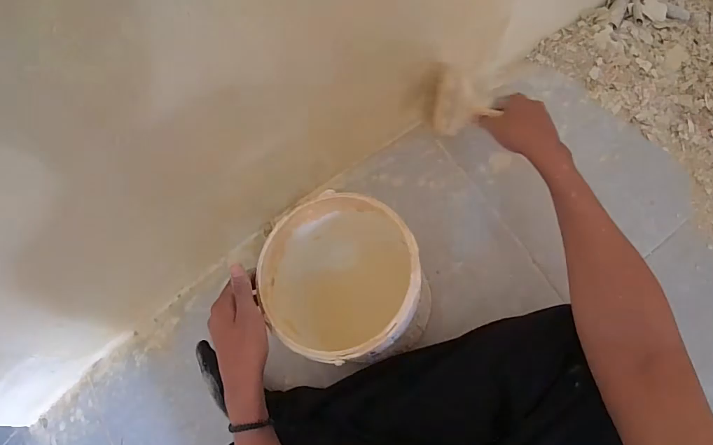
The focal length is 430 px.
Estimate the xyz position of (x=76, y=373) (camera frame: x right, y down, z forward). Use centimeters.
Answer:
(-57.7, 28.3, 70.1)

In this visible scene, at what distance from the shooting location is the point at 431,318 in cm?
59.0

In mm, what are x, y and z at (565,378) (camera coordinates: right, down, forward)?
(194, 141, 346)

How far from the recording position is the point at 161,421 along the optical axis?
63.4 centimetres

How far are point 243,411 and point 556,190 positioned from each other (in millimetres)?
373

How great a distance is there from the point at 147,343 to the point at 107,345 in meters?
0.101

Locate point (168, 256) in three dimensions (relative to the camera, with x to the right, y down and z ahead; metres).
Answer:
(-0.319, 0.051, 0.681)

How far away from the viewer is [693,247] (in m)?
0.521

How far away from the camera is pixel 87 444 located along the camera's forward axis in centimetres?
65.4

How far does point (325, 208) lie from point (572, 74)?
506mm

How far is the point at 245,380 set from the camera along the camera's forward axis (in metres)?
0.394

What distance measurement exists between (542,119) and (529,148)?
0.196 feet

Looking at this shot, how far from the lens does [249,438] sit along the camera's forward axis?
37.3 cm

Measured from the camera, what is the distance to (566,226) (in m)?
0.373

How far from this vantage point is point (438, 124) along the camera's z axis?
0.611 metres

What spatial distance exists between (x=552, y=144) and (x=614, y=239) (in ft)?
0.420

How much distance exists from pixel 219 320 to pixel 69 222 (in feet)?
1.246

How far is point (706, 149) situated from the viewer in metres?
0.530
